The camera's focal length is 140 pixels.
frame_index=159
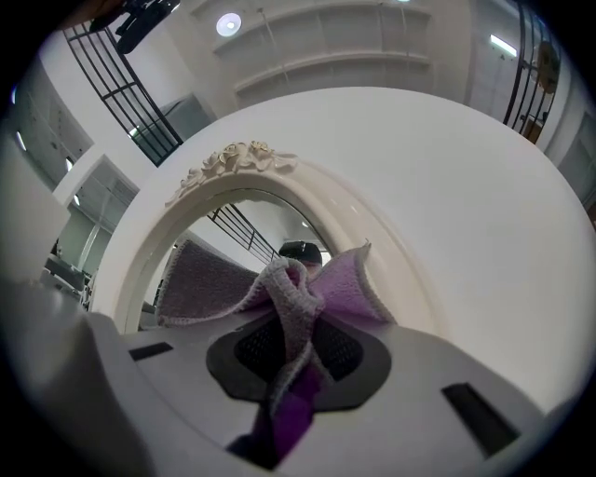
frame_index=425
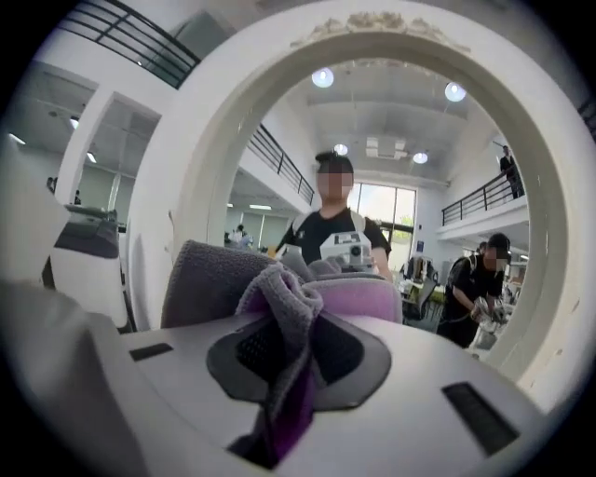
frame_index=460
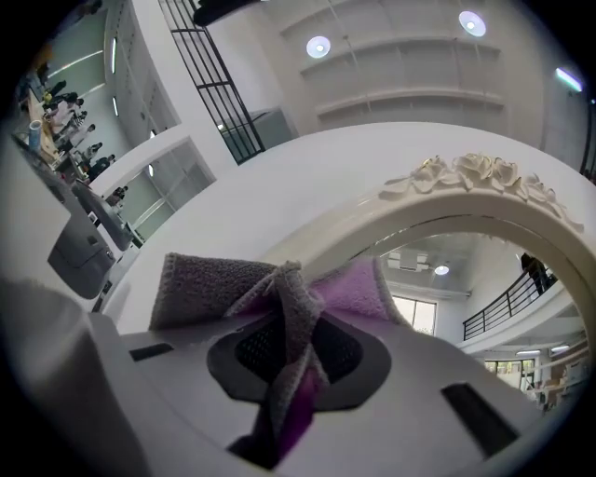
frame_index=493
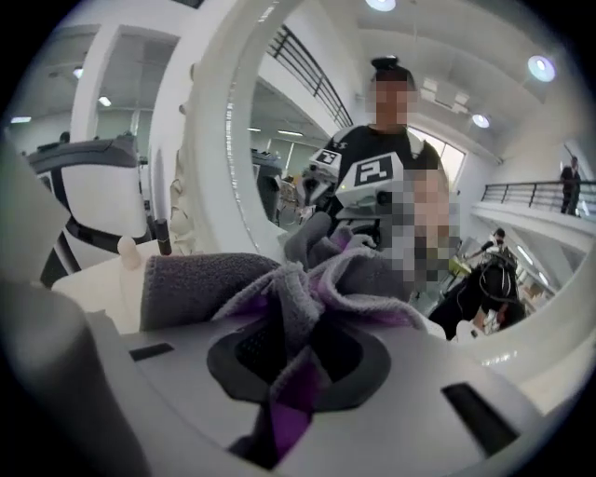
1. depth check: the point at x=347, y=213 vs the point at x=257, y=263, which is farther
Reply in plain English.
The point at x=347, y=213 is further away.
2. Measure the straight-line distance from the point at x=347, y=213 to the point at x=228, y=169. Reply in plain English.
About 0.151 metres, straight-line.
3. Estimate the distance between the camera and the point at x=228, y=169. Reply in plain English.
Roughly 0.121 metres.
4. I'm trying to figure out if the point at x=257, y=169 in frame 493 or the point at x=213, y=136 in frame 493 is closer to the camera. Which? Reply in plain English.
the point at x=213, y=136 in frame 493
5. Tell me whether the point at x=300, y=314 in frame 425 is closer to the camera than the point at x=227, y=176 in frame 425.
yes
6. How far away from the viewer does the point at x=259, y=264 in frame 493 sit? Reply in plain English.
Somewhere near 0.097 metres.
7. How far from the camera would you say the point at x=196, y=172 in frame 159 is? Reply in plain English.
I'd say 0.231 metres.
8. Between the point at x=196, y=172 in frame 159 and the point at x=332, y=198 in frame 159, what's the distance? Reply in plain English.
The distance is about 0.279 metres.
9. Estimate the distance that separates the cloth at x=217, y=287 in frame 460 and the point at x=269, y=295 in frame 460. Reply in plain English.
The distance is about 0.033 metres.
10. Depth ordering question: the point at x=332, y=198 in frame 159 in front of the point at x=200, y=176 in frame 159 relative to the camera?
yes
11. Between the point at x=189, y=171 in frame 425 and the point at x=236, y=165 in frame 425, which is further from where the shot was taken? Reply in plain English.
That's the point at x=236, y=165 in frame 425.
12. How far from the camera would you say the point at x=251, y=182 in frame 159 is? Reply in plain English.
The depth is 0.202 metres.
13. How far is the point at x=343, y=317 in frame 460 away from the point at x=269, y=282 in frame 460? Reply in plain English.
Around 0.053 metres, point to point.
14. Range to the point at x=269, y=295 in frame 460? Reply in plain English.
That's 0.086 metres.
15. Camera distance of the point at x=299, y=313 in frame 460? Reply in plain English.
It's 0.081 metres away.
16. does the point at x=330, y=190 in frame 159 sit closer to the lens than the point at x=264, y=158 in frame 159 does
yes
